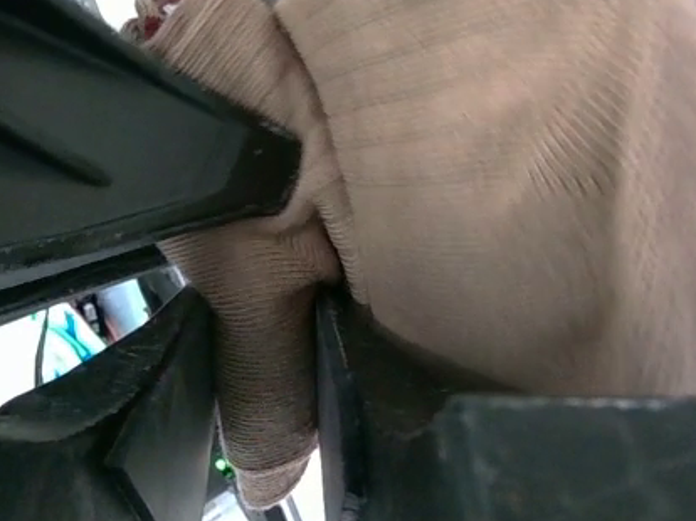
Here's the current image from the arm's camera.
Q: distance between the light brown ribbed knitted sock seen at (532, 138) and the spot at (237, 111)? [metres] Answer in JSON. Answer: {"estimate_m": 0.054}
Looking at this photo, what's the depth of the light brown ribbed knitted sock seen at (532, 138)? [metres] Answer in JSON. Answer: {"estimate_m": 0.079}
Which of the spot at (693, 474) and the spot at (66, 190) is at the greater distance from the camera? Answer in JSON. Answer: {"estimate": "spot at (66, 190)"}
Which is more close to camera, the spot at (180, 321) or the spot at (599, 342)? Answer in JSON. Answer: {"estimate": "spot at (599, 342)"}
For the log: distance between the spot at (37, 138) and the spot at (599, 342)? [metres] Answer in JSON. Answer: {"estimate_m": 0.083}
What is the distance between the camera and the spot at (237, 111)? [metres] Answer in JSON. Answer: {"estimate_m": 0.112}
